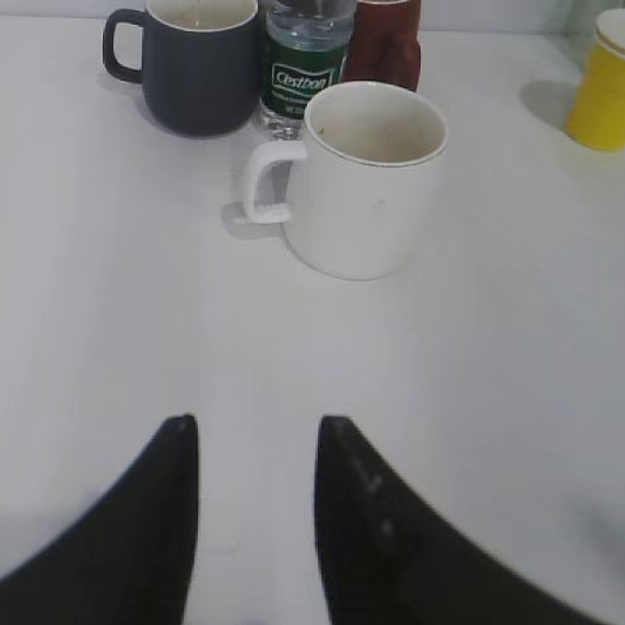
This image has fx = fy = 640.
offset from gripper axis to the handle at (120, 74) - 3.9 inches to the left / 2.0 inches up.
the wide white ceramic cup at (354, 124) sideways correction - 2.6 inches to the right.
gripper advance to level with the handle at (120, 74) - 16.5 inches.
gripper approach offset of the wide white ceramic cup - 12.3 inches.
